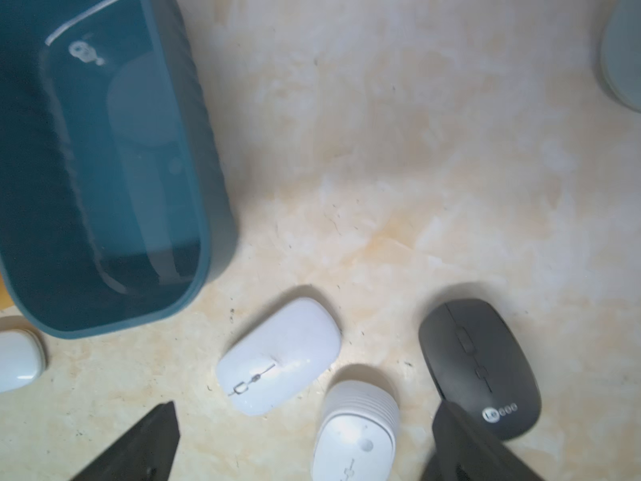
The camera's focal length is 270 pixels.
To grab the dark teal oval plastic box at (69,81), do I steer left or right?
Left
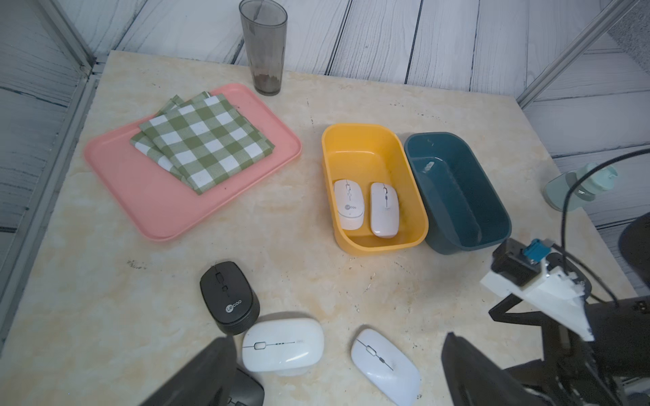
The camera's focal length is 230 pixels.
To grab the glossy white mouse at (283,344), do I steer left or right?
Left
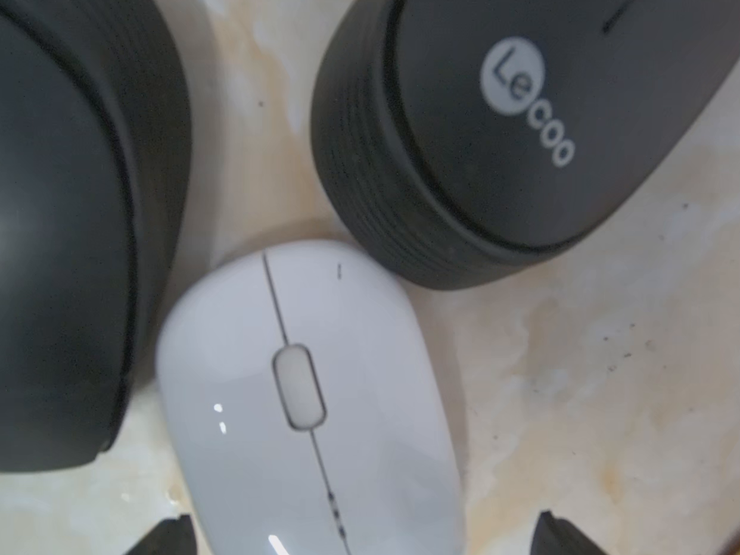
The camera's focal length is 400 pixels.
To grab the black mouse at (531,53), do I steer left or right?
Right
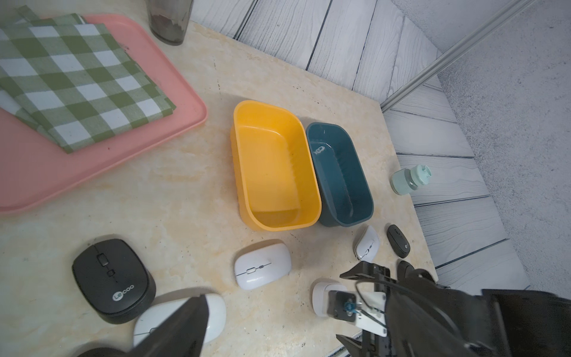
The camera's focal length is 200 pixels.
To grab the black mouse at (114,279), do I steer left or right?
Left
